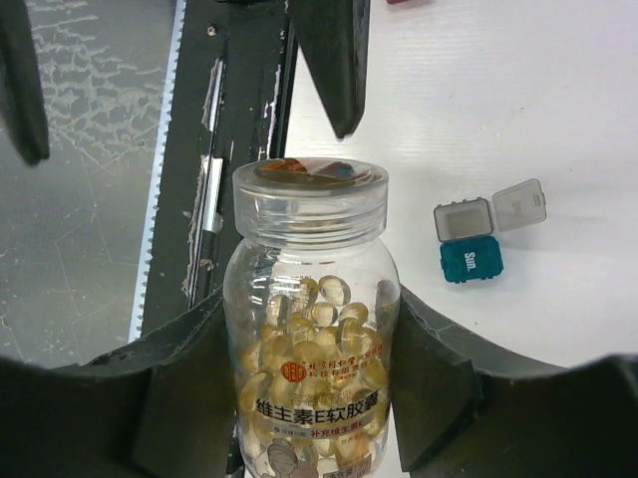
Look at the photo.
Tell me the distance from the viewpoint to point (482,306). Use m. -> 0.288
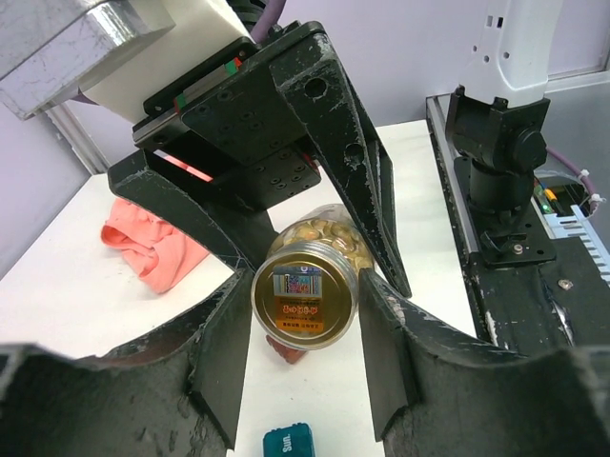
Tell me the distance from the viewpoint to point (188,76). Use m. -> 0.135
